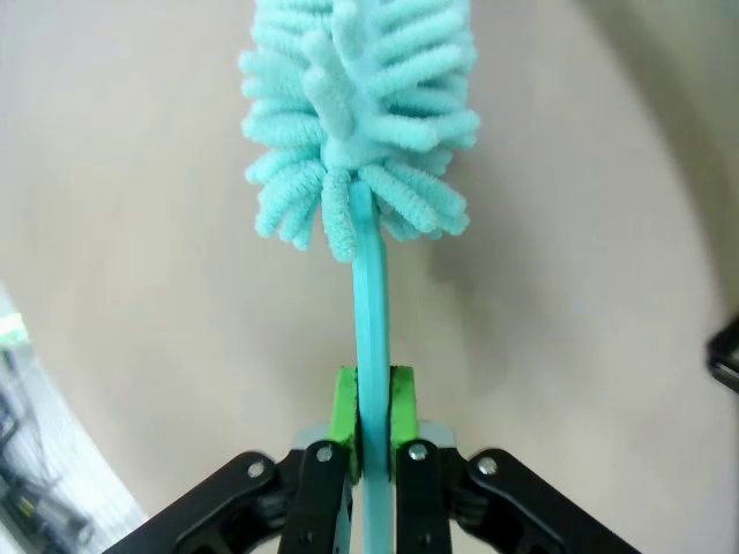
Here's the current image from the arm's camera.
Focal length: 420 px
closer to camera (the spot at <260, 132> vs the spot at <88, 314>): the spot at <260, 132>
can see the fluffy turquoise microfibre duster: Y
